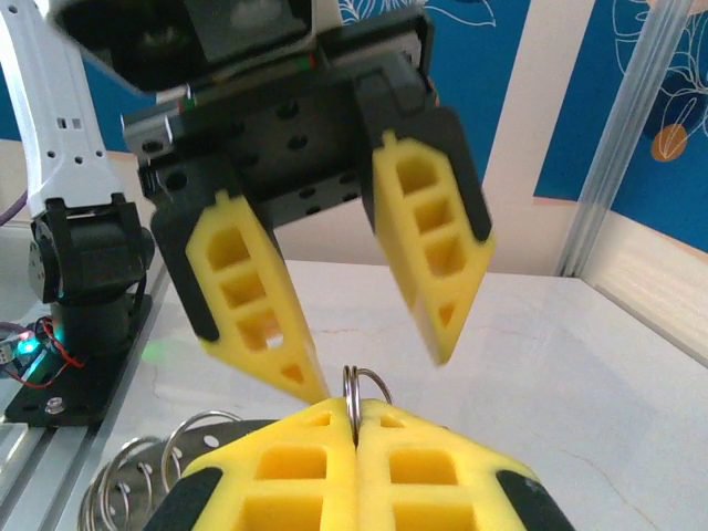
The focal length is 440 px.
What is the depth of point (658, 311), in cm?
68.4
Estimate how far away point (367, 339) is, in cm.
51.5
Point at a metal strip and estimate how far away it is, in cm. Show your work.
Location: (662, 30)
Endpoints: (604, 129), (637, 142)
Size in pixels = sqrt((637 - 604)^2 + (142 - 129)^2) = 35 px
True size ≈ 5.8 cm
Distance from the camera = focal length * true size / size in pixels = 440 * 5.8 / 35 = 72.9 cm
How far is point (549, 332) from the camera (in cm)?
59.8
